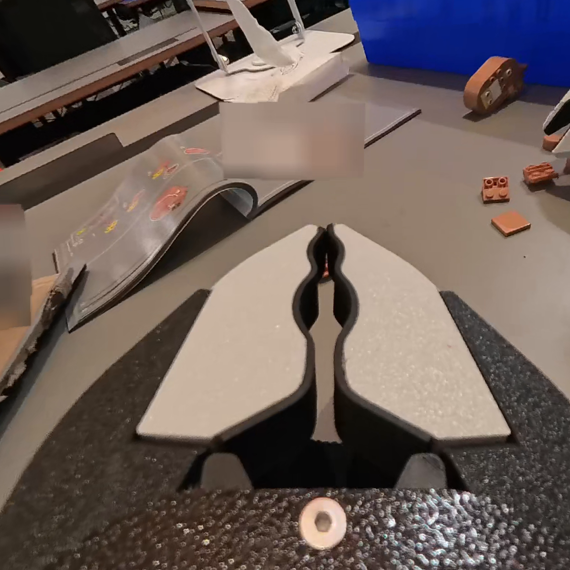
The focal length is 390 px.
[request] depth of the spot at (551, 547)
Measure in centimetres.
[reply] 4.6cm.
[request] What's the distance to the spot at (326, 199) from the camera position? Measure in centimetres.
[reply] 29.8cm.
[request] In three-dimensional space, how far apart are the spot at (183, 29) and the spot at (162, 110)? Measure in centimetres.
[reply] 146.1cm.
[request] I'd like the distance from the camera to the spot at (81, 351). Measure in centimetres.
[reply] 27.4cm.
